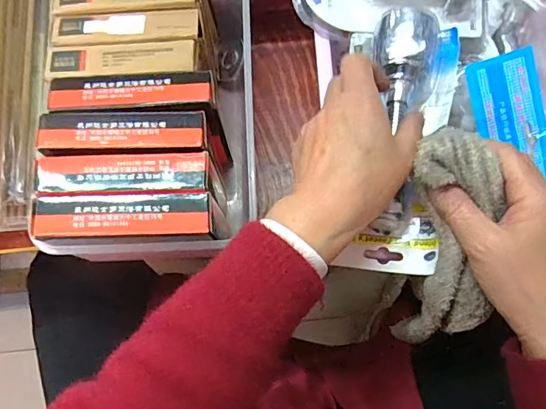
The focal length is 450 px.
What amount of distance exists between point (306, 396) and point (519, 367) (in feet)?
0.92

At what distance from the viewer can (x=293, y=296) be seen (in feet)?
0.89

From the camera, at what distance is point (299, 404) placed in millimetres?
484

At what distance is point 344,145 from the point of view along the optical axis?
11.86 inches

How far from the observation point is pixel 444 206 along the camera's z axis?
0.31 m

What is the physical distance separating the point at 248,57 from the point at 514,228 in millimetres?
256

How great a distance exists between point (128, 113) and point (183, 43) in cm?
7.6

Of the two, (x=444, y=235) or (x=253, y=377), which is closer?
(x=253, y=377)

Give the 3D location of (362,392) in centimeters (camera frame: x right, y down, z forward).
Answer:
(10.2, 21.5, 50.6)

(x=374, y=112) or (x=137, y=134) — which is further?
(x=137, y=134)

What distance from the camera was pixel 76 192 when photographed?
0.34 metres

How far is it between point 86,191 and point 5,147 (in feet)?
0.35

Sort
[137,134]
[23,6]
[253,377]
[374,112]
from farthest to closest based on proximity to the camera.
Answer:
[23,6], [137,134], [374,112], [253,377]

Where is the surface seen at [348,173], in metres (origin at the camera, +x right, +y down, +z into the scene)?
(0.048, -0.018, 0.292)

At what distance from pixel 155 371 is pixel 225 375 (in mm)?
38

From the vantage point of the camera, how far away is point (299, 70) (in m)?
0.50

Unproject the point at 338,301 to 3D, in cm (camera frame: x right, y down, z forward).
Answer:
(12.9, 19.4, 88.9)

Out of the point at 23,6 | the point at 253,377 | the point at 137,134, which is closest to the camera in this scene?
the point at 253,377

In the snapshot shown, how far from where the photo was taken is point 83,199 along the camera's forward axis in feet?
1.11

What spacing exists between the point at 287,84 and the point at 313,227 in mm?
260

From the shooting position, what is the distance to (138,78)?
37.4 centimetres

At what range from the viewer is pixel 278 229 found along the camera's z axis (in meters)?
0.28

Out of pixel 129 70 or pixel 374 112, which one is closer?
pixel 374 112
